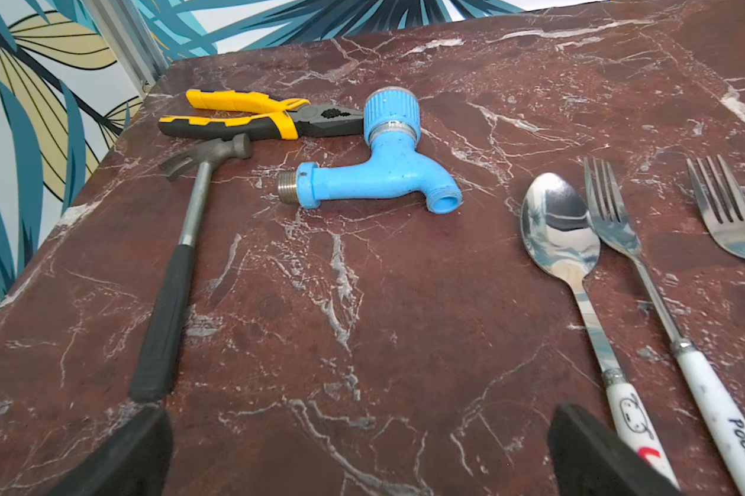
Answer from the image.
> Sweeping the gripper from the image's right edge toward its left edge, which object does it meet first, the spoon at x=563, y=243 or the fork at x=736, y=229?
The fork.
> If the wrist camera rolled 180 degrees about its lens axis, on which side of the spoon at x=563, y=243 would the fork at x=736, y=229 appear, right or left?
Left.
